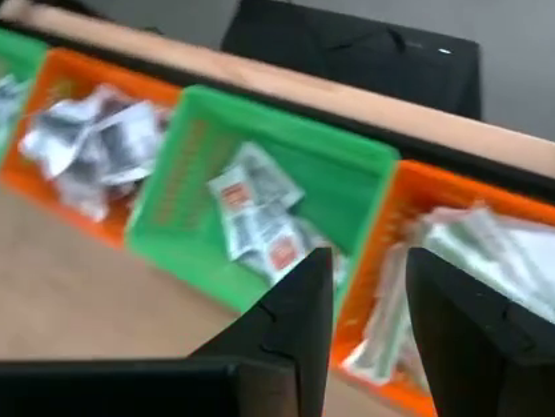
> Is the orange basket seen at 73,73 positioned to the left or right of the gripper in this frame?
Left, as far as I can tell.
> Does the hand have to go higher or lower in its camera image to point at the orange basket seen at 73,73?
Direction: up.
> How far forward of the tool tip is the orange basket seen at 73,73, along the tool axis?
26.3 centimetres more.
